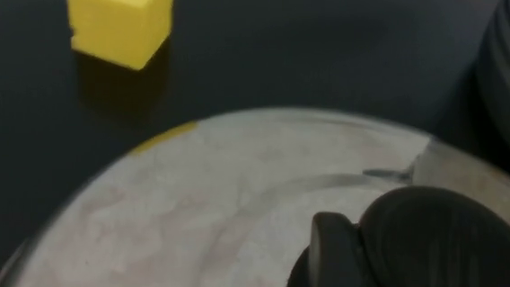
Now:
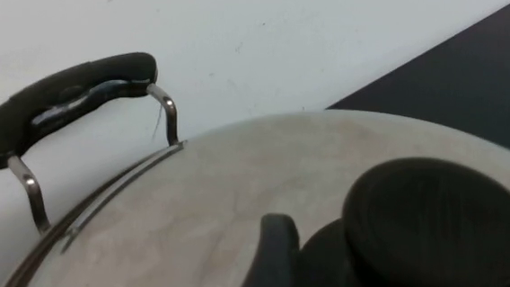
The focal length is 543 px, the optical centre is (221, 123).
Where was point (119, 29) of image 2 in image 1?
out of view
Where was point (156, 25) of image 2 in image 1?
out of view
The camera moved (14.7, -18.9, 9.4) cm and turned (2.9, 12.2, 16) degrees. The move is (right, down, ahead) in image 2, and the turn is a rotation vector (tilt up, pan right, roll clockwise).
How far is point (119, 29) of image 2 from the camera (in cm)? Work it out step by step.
Same point in image 1: out of view, so can't triangulate
Depth: about 29.9 cm
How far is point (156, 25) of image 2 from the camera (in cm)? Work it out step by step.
Same point in image 1: out of view, so can't triangulate
Depth: about 31.2 cm
